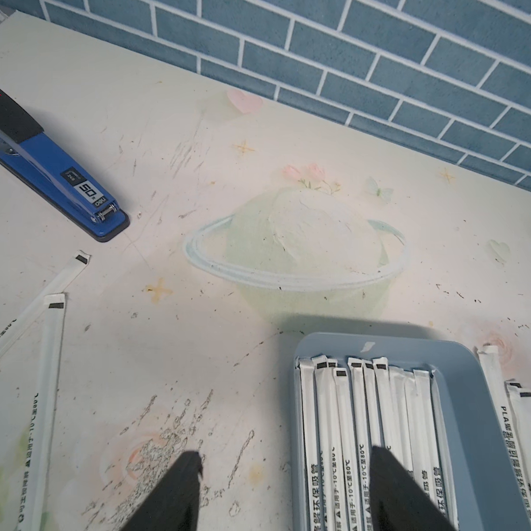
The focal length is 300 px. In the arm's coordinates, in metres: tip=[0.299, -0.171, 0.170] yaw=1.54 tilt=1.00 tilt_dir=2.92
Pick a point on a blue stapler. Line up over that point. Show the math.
Blue stapler: pixel (23, 150)
Where the gripper would land: (225, 456)
Error right in the image ≈ -0.195 m
Error up in the image ≈ 0.215 m
Image right, in the arm's axes = (cos(yaw), sin(yaw)) = (cos(1.54), sin(1.54)) = (0.031, 1.000)
Image up, in the arm's axes = (-sin(yaw), cos(yaw)) = (-1.000, 0.031)
Move = error right × image right + error up × image up = -0.195 × (0.031, 1.000) + 0.215 × (-1.000, 0.031) = (-0.221, -0.188) m
New position = tip + move = (0.299, -0.171) + (-0.221, -0.188) = (0.078, -0.359) m
Distance to move = √((-0.221)² + (-0.188)²) = 0.290 m
Lined up already (within 0.02 m)? 0.290 ≥ 0.02, so no
